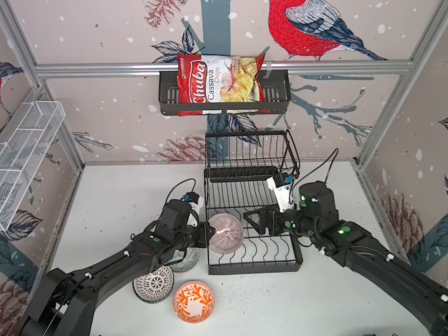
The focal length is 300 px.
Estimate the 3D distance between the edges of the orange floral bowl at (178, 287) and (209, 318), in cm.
12.2
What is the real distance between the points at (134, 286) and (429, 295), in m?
0.658
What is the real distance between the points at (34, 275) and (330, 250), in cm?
90.5
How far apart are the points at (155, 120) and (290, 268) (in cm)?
70.7
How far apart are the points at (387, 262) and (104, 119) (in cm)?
99.3
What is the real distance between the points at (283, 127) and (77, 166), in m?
0.864
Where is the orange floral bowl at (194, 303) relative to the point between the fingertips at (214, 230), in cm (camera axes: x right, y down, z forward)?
-5.8, 20.9, -0.9
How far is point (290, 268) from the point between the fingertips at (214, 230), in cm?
26.8
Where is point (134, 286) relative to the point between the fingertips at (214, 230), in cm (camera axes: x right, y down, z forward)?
-22.1, 14.6, -5.4
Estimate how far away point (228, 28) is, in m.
0.894
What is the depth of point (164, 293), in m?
0.831
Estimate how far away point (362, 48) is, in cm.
92.9
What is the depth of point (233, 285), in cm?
89.9
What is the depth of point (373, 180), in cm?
122.0
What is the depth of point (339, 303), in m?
0.880
